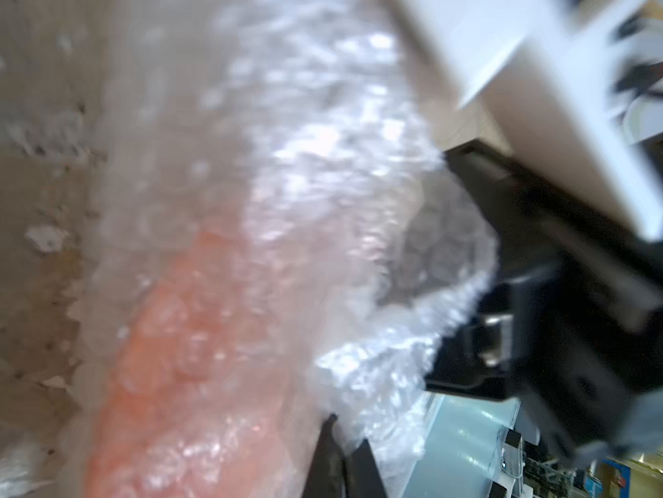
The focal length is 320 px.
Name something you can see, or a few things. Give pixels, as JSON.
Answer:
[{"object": "orange plate", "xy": [193, 368]}, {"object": "bubble wrap", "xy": [371, 368]}]

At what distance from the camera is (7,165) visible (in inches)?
3.08

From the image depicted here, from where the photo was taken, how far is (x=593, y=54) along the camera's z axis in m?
0.060

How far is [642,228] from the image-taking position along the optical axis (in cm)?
8.2

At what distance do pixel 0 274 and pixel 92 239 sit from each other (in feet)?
0.065

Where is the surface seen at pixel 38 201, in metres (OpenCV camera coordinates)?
(-0.074, -0.011, 0.083)

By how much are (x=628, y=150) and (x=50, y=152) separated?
0.463 feet

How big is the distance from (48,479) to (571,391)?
0.161 meters

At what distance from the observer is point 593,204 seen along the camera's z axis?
0.298 ft

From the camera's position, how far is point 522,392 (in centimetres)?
11.3

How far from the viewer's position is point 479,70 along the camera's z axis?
0.058 m

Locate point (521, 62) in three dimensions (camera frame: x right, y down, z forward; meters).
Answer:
(0.040, -0.036, 0.065)

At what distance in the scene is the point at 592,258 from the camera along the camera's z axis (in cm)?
8.8

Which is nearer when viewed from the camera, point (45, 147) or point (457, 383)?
point (45, 147)

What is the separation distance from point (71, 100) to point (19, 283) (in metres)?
0.046

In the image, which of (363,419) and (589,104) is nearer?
(589,104)

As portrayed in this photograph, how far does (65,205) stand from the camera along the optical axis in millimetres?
87

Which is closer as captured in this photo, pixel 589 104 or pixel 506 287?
pixel 589 104
